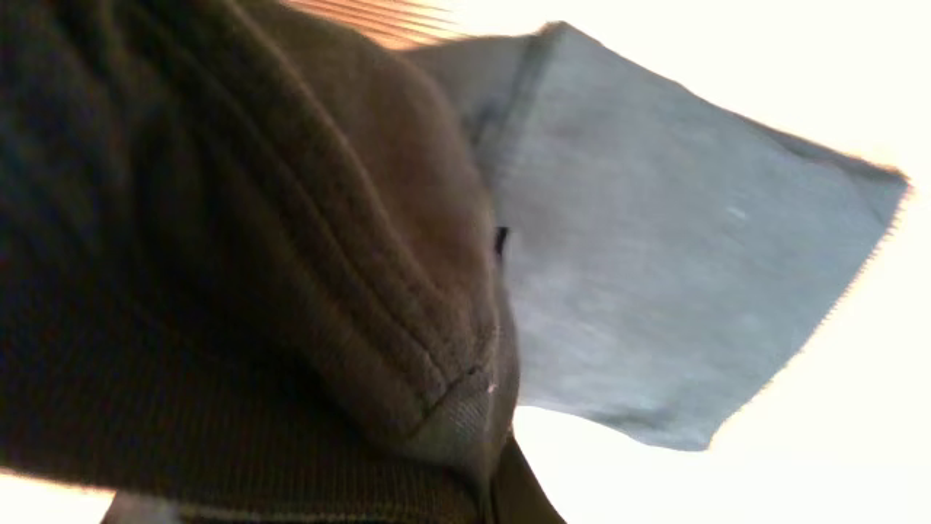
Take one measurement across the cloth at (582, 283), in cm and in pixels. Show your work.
Real size ~ 15.3 cm
Endpoints: (529, 403), (673, 84)
Size in the image = sqrt((673 - 529)**2 + (403 - 84)**2) = 350 px
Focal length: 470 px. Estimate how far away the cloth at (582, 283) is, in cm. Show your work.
Distance = focal length * real size / size in the image = 470 * 15.3 / 350 = 20.5 cm
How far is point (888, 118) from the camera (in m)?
0.194
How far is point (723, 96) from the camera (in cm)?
18.9
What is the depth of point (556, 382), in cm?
22.4
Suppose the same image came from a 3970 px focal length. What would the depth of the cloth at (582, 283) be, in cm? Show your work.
Distance = focal length * real size / size in the image = 3970 * 15.3 / 350 = 173.5 cm
